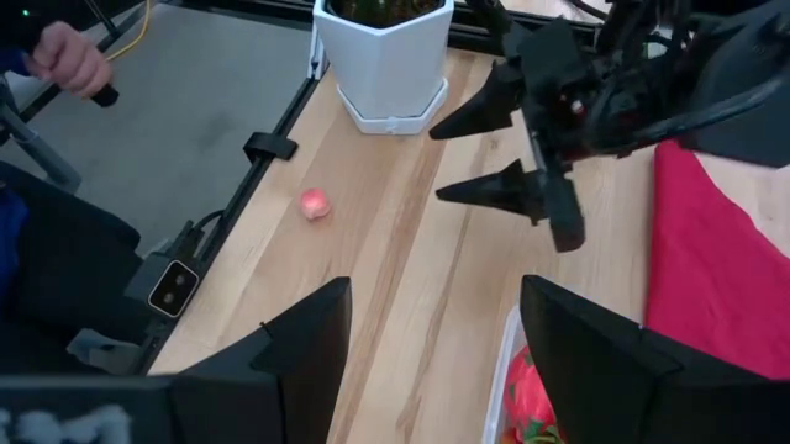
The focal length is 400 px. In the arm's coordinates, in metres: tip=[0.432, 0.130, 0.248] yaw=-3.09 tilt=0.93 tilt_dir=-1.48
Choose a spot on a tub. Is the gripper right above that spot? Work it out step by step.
Tub: at (520, 401)
Spot straight below the gripper: (426, 414)
Error right in the picture ≈ 0.066 m
Error up in the picture ≈ 0.003 m
Picture right, in the arm's axes = (cos(yaw), sin(yaw)) = (cos(-3.09), sin(-3.09)) = (-0.999, -0.052)
Picture up, in the arm's axes = (-sin(yaw), cos(yaw)) = (0.052, -0.999)
Move = error right · picture right + error up · picture up = 0.066 · (-0.999, -0.052) + 0.003 · (0.052, -0.999) = (-0.066, -0.006) m
New position = tip + move = (0.432, 0.130) + (-0.066, -0.006) = (0.366, 0.124) m
Distance to move = √((-0.066)² + (-0.006)²) = 0.066 m
Lined up (within 0.02 m)? 0.066 ≥ 0.02, so no
